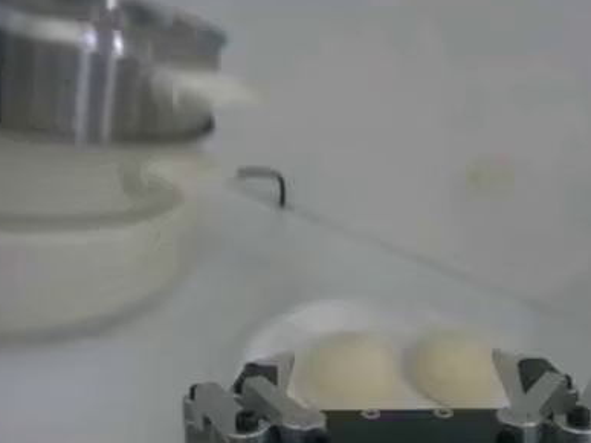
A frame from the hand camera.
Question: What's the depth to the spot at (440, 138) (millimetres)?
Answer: 620mm

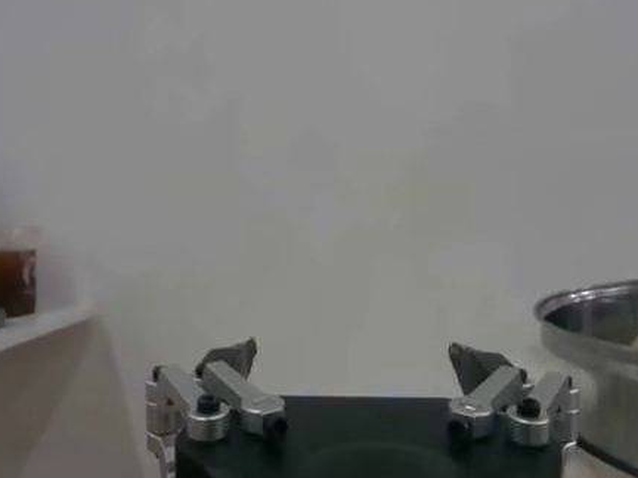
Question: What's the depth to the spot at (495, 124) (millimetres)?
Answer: 641mm

